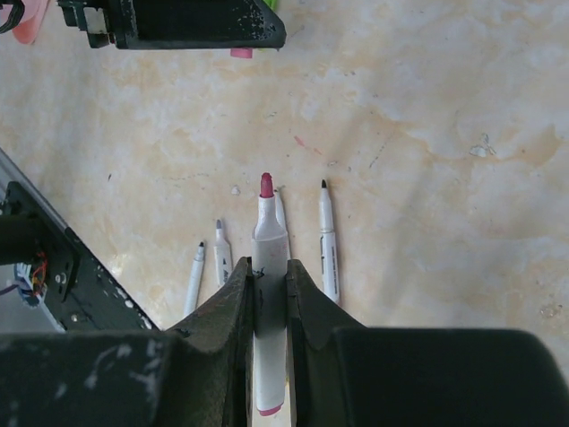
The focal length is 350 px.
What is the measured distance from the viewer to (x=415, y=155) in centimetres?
20.5

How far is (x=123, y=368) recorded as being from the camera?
0.031 meters

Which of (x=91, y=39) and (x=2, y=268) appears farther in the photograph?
(x=2, y=268)

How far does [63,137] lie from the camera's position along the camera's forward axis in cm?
42.6

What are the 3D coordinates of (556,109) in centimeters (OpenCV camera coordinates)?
(13.2, -5.0, 16.9)

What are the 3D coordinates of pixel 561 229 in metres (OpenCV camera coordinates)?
(0.135, 0.008, 0.169)

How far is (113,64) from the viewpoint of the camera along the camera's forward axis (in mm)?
363

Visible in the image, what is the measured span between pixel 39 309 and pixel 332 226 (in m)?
0.451

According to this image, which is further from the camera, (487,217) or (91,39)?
(487,217)

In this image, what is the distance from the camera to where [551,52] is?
0.169m

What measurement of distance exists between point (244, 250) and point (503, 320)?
0.177 meters

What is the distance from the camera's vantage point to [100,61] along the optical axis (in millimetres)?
375

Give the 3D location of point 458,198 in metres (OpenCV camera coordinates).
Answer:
(0.096, -0.008, 0.193)

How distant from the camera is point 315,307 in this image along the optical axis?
0.091m

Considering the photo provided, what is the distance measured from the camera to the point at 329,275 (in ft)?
0.749

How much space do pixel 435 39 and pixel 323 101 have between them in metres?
0.074

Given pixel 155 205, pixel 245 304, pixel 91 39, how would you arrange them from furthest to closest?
pixel 155 205, pixel 91 39, pixel 245 304

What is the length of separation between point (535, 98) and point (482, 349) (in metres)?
0.189

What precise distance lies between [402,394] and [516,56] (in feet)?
0.671

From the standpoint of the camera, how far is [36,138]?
18.34 inches

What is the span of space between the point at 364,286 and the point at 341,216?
4.7cm

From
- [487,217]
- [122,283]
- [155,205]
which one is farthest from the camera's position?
[122,283]

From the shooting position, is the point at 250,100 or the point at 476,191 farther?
the point at 250,100
